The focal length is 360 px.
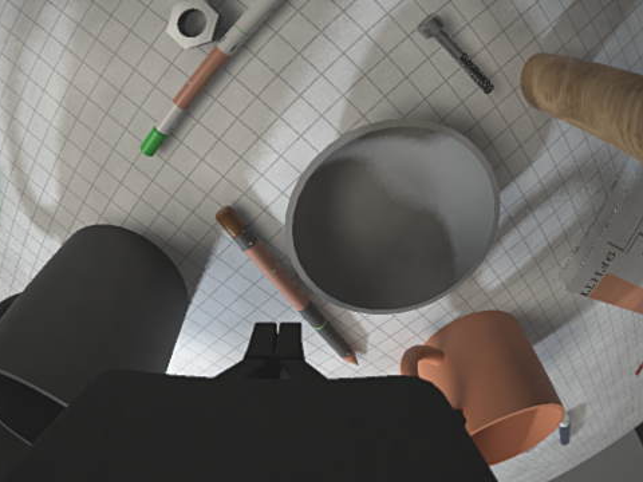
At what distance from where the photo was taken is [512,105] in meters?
0.145

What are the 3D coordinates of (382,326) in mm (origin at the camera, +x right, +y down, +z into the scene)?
(38, 53, 216)

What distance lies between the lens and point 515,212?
0.176 metres

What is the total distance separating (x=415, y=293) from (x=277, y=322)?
0.281 feet

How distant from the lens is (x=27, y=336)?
0.319ft

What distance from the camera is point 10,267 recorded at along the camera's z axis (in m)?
0.181

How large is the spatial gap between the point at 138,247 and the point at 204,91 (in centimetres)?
8.6

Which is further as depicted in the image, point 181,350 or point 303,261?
point 181,350

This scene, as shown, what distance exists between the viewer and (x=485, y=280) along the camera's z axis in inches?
7.90

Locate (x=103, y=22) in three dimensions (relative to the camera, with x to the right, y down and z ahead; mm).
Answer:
(-95, -98, 115)

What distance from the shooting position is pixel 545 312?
22.2cm

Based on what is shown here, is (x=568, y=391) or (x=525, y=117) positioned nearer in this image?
(x=525, y=117)

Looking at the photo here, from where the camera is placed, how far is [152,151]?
0.471 ft

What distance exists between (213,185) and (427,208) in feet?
0.341

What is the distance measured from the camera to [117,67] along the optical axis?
0.417 ft

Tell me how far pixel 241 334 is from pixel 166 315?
0.062 meters

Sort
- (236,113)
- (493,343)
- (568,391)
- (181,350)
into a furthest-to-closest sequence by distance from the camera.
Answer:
(568,391) → (181,350) → (493,343) → (236,113)
